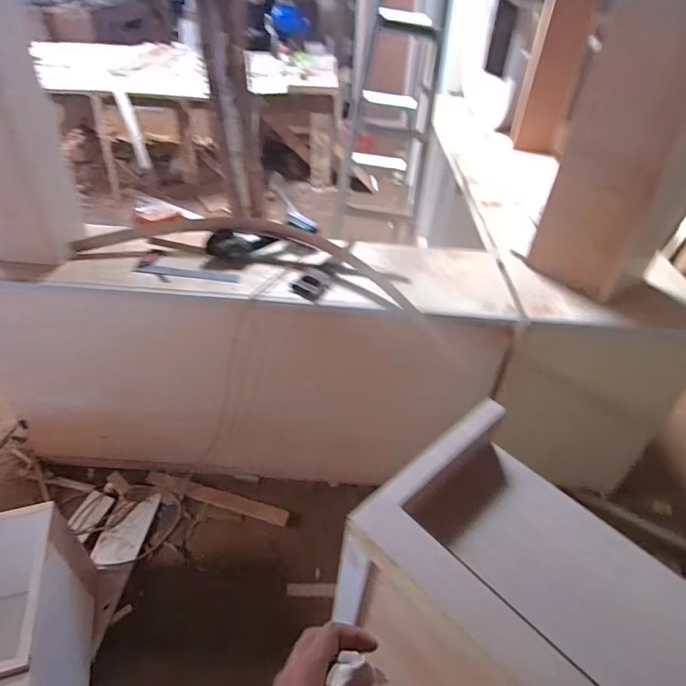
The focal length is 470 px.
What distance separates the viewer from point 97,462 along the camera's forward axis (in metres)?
1.903

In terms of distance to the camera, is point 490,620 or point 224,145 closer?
point 490,620

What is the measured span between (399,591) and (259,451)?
1199 mm

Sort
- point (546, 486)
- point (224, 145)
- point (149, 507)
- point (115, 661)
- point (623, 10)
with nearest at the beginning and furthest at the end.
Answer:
point (546, 486) → point (623, 10) → point (115, 661) → point (149, 507) → point (224, 145)

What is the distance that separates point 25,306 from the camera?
1607mm

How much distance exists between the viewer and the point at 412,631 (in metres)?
0.748

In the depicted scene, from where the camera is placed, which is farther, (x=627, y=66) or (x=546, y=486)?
(x=627, y=66)

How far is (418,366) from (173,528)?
1.106 metres

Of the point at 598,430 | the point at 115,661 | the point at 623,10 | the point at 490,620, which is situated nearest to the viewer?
the point at 490,620

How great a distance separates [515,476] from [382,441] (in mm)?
906

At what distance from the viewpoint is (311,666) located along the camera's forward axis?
365 mm

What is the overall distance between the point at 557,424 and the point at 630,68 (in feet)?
4.537

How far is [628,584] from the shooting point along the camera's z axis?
0.861 metres

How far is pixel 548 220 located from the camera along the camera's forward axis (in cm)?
148.2

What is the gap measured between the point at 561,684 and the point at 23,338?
5.988 feet

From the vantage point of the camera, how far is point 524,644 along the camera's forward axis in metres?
0.604

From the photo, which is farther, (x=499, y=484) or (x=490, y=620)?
(x=499, y=484)

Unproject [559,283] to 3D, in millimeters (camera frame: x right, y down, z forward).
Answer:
(692, -185, 1511)

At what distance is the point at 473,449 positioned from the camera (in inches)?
36.42

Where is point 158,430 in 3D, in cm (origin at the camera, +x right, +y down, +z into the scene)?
(-74.0, 35.6, 188.9)

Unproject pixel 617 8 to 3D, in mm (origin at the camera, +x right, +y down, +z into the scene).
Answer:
(801, -971, 1402)

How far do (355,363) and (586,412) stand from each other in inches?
40.77

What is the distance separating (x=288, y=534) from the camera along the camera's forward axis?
5.953ft
